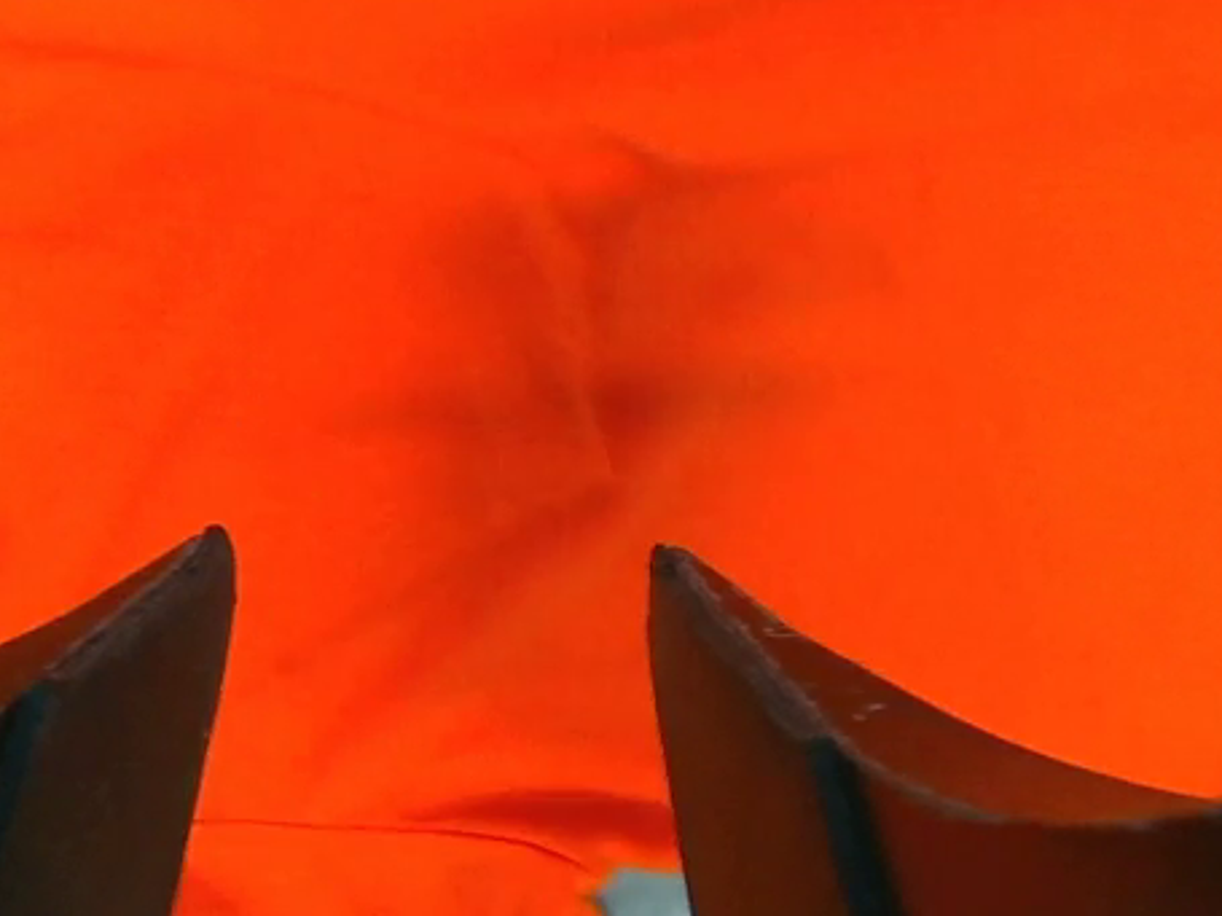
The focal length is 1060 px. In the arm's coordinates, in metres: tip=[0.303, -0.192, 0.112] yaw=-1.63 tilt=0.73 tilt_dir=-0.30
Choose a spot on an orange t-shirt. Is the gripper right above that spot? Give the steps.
Orange t-shirt: pixel (463, 192)
Going straight down, the gripper lands at: (374, 448)
Gap right in the image ≈ 0.019 m
Gap up in the image ≈ 0.056 m
Image right, in the arm's axes = (cos(yaw), sin(yaw)) = (cos(-1.63), sin(-1.63)) = (-0.059, -0.998)
Image up, in the arm's axes = (-sin(yaw), cos(yaw)) = (0.998, -0.059)
Move = gap right * image right + gap up * image up = 0.019 * (-0.059, -0.998) + 0.056 * (0.998, -0.059) = (0.055, -0.022) m
Target = tip + move = (0.303, -0.192) + (0.055, -0.022) = (0.358, -0.214) m
Distance to move = sqrt(0.055^2 + (-0.022)^2) = 0.059 m
Lined up (within 0.02 m)? 0.059 >= 0.02, so no
